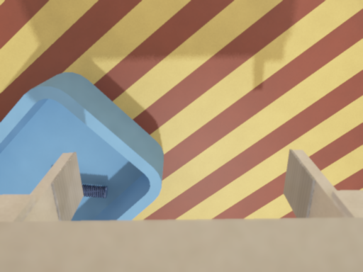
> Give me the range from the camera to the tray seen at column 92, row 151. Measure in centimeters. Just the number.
18.8
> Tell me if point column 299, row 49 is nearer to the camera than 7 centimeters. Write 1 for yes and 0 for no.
0
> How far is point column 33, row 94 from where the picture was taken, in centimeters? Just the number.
14.2
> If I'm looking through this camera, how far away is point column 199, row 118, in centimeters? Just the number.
18.4
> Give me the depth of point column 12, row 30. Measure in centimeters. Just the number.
16.3
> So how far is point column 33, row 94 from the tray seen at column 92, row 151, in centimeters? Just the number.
5.6
